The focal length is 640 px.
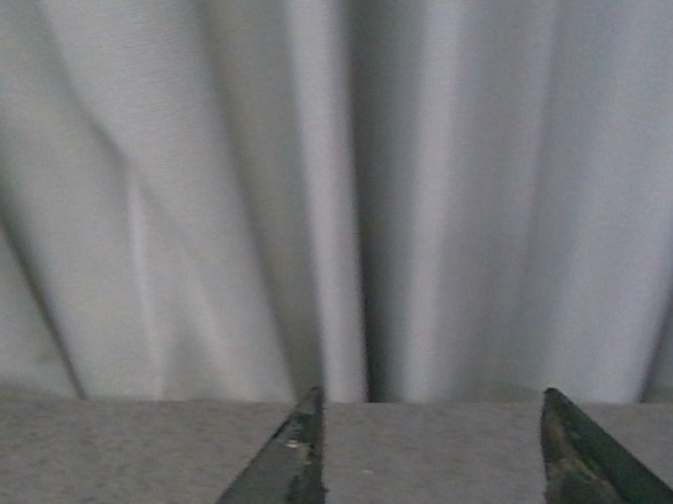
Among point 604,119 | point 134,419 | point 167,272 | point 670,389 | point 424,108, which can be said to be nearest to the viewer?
point 424,108

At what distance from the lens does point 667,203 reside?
37.3cm

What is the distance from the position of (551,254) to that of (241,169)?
0.22m

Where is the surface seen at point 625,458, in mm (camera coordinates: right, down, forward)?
(37, 27, 80)

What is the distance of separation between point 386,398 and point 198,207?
215 millimetres

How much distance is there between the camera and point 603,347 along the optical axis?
445 millimetres

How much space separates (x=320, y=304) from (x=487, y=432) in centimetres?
14.3

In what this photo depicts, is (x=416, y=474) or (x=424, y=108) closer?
(x=424, y=108)

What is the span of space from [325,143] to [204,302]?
0.14 metres

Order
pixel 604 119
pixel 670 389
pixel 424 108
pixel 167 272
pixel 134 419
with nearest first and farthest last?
pixel 424 108, pixel 604 119, pixel 167 272, pixel 134 419, pixel 670 389

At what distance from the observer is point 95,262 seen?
433mm

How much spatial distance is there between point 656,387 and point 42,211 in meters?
0.46

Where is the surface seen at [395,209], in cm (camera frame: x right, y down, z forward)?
(3.8, -2.7, 40.3)

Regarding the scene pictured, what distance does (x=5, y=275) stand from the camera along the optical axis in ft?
1.34

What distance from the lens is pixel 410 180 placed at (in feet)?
1.26

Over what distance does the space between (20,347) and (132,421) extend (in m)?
0.09

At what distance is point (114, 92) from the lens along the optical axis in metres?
0.32

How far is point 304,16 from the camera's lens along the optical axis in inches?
12.41

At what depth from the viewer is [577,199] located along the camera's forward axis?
0.41m

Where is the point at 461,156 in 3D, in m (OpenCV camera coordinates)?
(0.073, -0.055, 0.369)

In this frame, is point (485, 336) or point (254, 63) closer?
point (254, 63)

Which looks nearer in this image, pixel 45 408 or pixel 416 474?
pixel 416 474

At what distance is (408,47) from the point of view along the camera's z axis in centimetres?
34.9
